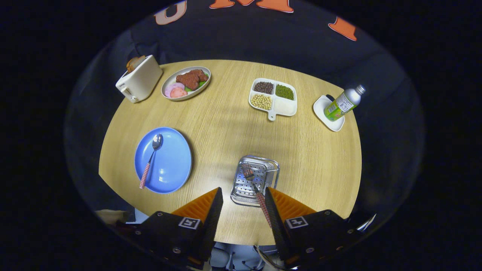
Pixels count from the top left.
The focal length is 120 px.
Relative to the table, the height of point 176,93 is 15 millimetres.
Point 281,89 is 17 millimetres above the table.
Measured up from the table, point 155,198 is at 0 millimetres.
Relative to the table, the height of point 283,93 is 18 millimetres.
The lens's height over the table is 299 millimetres.
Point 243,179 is 18 millimetres above the table.
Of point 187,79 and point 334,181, point 334,181 is lower.
